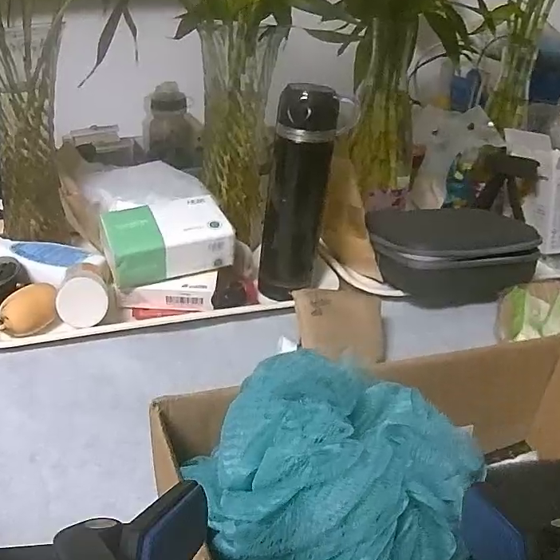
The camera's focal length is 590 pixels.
Operator: gripper aperture needed for the black flask?
Options: 3cm | 2cm | 4cm | 6cm
Robot: 6cm
Operator: Estimate the distance between the camera and the black flask.
Options: 55cm | 170cm | 97cm
Robot: 55cm
Operator: Taking depth into account, what's the distance between the cardboard box at pixel column 550, row 396 and the black flask at pixel column 307, row 125?
Options: 4cm | 8cm | 17cm | 35cm
Robot: 35cm
